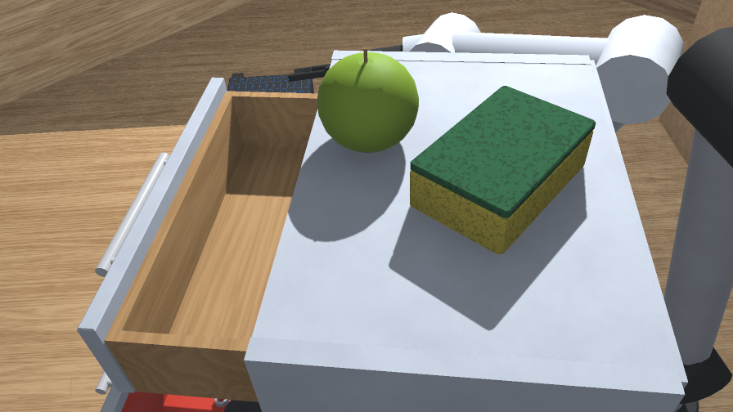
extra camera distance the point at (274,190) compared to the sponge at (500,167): 0.188 m.
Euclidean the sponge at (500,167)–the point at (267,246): 0.224 m.
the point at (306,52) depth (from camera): 2.854 m.
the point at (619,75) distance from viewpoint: 0.779 m.
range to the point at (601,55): 0.806 m.
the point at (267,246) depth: 0.508 m.
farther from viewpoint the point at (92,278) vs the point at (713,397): The point at (713,397).
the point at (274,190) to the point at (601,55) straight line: 0.507 m.
